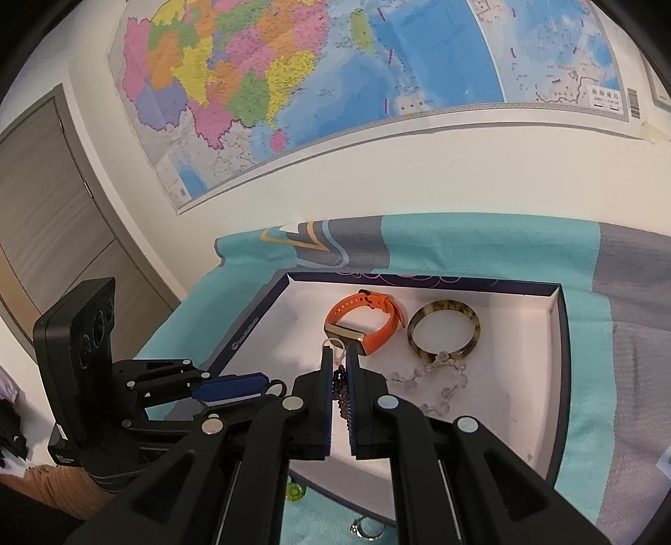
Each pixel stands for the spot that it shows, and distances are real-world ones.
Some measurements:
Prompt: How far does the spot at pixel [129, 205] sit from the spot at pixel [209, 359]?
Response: 45.8 inches

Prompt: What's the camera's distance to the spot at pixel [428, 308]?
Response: 8.6 inches

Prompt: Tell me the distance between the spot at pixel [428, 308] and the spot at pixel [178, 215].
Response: 29.2 inches

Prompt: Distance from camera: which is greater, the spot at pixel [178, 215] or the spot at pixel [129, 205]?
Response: the spot at pixel [129, 205]

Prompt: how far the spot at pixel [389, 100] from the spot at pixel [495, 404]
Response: 10.9 inches

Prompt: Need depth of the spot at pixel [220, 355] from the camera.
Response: 9.8 inches

